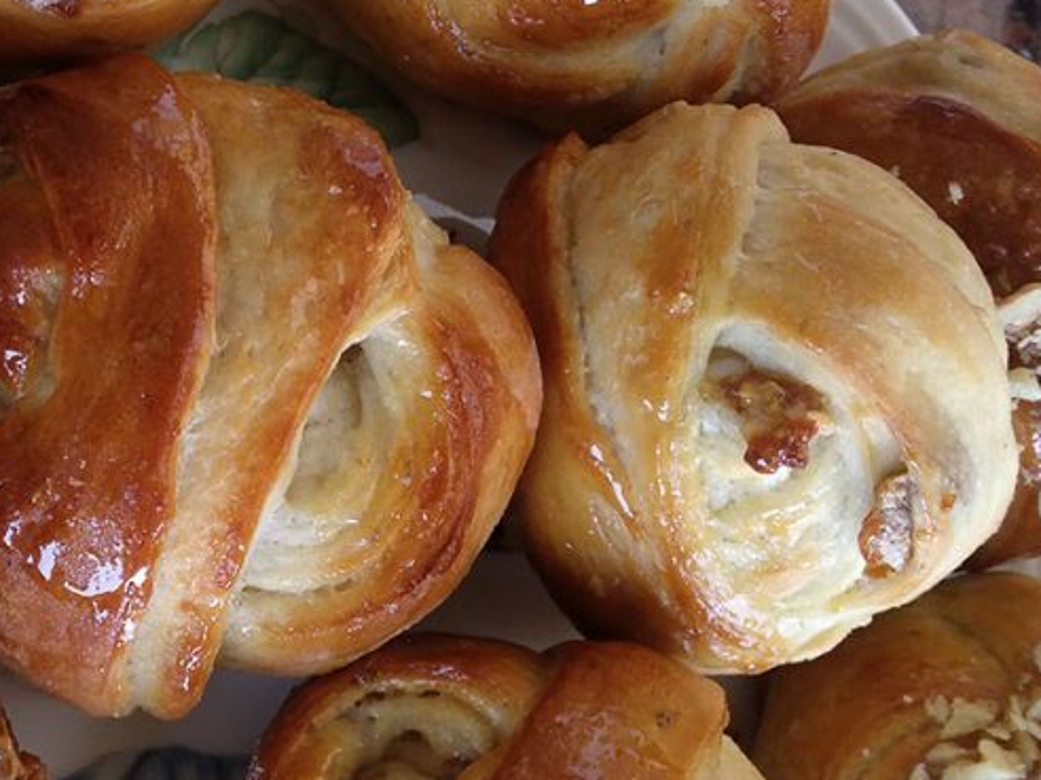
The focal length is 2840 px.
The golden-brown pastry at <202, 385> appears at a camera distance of 13.7 inches.
